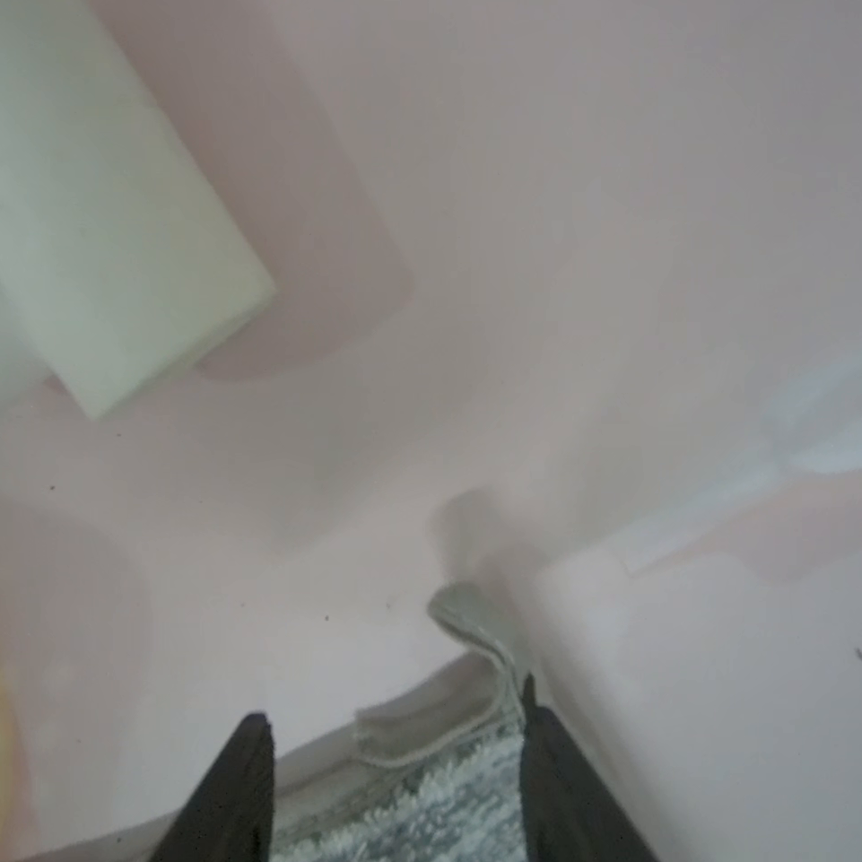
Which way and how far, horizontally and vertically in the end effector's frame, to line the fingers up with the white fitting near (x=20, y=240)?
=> left 4.9 centimeters and up 7.1 centimeters
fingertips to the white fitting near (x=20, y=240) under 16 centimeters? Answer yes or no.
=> yes
